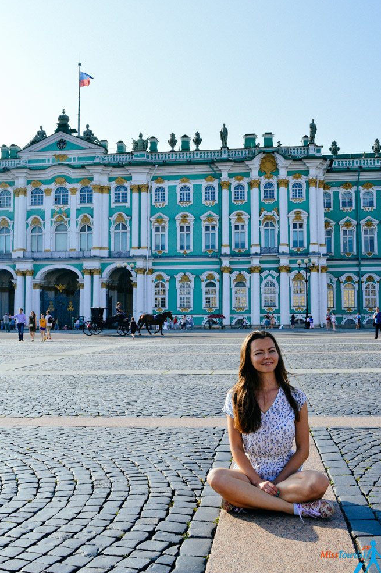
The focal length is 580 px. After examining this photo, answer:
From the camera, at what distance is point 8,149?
54873 mm

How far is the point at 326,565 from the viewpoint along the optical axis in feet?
10.7

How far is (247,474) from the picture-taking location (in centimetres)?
423

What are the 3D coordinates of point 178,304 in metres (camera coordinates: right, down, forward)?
(-0.98, 1.52, 49.00)

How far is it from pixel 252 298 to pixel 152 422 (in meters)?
40.6

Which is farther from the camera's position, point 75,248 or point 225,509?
point 75,248

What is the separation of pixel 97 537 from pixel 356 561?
1.63 metres

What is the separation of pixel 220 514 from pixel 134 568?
982 mm

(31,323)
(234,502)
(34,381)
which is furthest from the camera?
(31,323)

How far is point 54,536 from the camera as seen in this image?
12.6ft

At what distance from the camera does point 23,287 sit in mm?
49969

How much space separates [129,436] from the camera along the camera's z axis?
6.78 metres

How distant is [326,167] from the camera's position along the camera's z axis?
49.3 meters

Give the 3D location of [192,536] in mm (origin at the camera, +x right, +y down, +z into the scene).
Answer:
(11, 1629, 3803)

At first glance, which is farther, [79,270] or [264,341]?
[79,270]

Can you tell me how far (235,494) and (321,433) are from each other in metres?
2.95

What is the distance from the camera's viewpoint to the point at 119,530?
3922 millimetres

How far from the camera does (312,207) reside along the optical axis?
1882 inches

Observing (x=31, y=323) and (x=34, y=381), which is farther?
(x=31, y=323)

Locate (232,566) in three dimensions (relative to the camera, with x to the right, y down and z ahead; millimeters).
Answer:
(235, 1576, 3275)

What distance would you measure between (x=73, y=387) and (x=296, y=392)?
7.20 metres

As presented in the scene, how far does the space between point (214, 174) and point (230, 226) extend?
4.71 metres

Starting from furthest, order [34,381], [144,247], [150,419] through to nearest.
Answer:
1. [144,247]
2. [34,381]
3. [150,419]
